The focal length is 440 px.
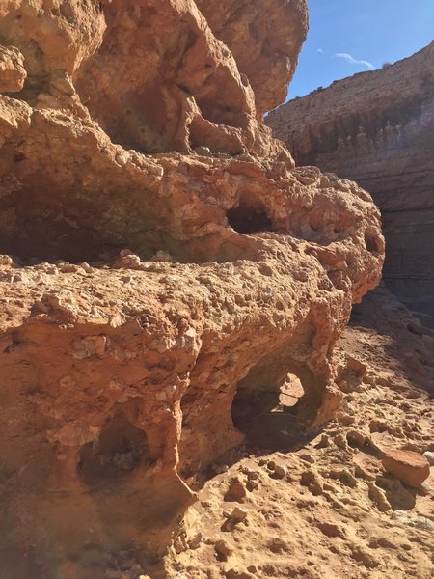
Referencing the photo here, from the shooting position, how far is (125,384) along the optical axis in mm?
2553

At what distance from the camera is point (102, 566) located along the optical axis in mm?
2350

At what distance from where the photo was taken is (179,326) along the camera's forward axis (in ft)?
8.91

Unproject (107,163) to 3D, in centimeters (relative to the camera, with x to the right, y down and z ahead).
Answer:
(-91, -105, 366)

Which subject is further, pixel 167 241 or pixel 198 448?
pixel 167 241

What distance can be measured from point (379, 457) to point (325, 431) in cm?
54

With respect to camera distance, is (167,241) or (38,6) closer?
(38,6)

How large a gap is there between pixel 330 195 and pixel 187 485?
155 inches

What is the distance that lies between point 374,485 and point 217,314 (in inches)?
85.0

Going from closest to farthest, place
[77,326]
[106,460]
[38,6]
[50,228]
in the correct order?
[77,326], [106,460], [38,6], [50,228]

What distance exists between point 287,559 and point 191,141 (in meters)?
4.40

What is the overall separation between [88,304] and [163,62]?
12.6 ft

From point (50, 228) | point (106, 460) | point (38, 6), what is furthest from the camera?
point (50, 228)

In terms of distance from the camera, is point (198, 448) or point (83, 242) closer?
point (198, 448)

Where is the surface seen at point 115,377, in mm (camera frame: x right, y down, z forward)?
(-580, 503, 2506)

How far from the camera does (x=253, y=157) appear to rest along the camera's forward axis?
4910mm

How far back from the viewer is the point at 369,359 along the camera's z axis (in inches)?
286

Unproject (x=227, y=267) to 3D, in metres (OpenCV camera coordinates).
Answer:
(0.08, -0.18, 3.60)

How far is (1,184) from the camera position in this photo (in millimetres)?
3598

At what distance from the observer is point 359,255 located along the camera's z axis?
5340 millimetres

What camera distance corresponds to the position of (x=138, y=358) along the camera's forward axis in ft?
8.30

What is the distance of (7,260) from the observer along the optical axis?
288 centimetres

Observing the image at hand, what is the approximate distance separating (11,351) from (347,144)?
45.5ft
